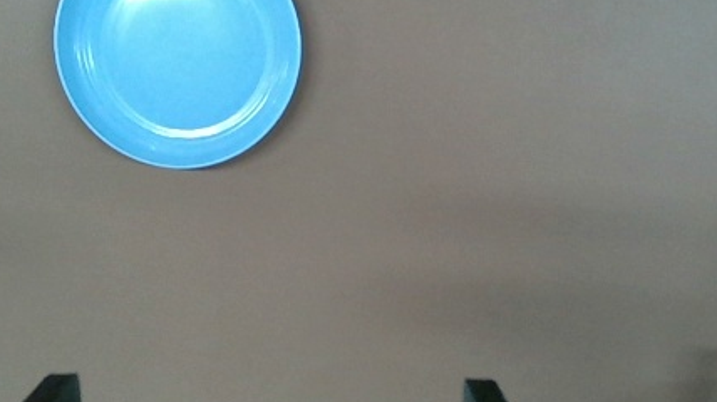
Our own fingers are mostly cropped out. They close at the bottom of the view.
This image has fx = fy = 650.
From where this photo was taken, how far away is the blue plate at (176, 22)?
~53.7 cm
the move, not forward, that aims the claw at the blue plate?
10.5 cm to the left, 12.8 cm up
